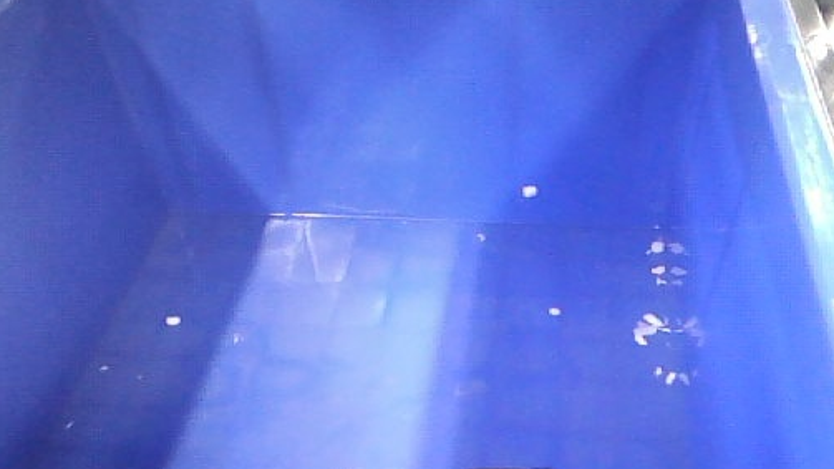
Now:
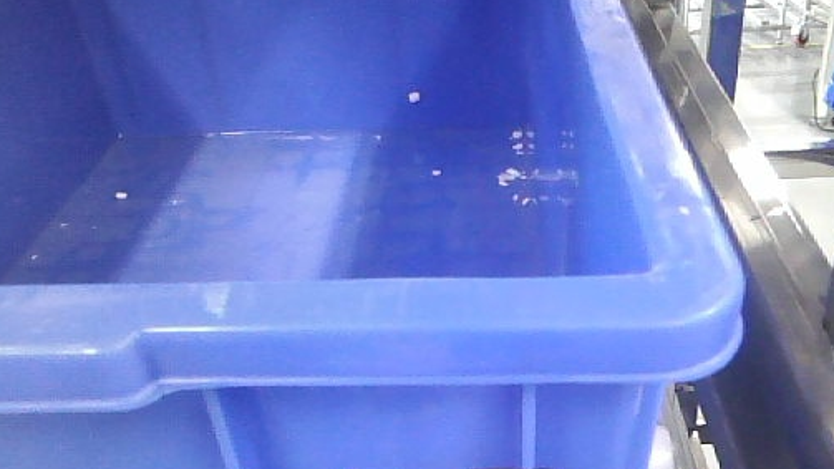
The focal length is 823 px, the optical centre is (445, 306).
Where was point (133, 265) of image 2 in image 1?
[183, 455]
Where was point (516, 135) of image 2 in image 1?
[656, 247]
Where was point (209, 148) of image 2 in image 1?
[278, 242]
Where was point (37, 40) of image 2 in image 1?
[65, 139]
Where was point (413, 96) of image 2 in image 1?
[529, 191]
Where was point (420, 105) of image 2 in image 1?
[536, 199]
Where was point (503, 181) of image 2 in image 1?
[640, 336]
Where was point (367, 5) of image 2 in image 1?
[481, 87]
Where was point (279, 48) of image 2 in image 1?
[365, 128]
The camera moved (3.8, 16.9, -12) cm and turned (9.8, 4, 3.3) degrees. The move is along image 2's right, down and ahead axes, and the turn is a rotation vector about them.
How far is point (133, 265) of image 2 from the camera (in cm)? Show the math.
Same point in image 1: (183, 455)
Lens distortion: small
With the camera's turn undone = (183, 455) rotated by (-9.8, -4, -3.3) degrees = (117, 631)
Disparity in y = 631 - 265 = 366 px
Pixels from centre = 631 - 306 = 325 px
Depth = (focal length * move down - pixels from centre * move ahead) / disparity = (823 * 16.9 - 325 * (-12)) / 366 = (13908.7 - (-3900)) / 366 = 17808.7 / 366 = 48.7 cm
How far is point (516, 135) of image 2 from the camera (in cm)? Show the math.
Same point in image 1: (656, 247)
Lens distortion: small
With the camera's turn undone = (656, 247) rotated by (-9.8, -4, -3.3) degrees = (596, 378)
Disparity in y = 378 - 135 = 243 px
Pixels from centre = 378 - 306 = 72 px
Depth = (focal length * move down - pixels from centre * move ahead) / disparity = (823 * 16.9 - 72 * (-12)) / 243 = (13908.7 - (-864)) / 243 = 14772.7 / 243 = 60.8 cm
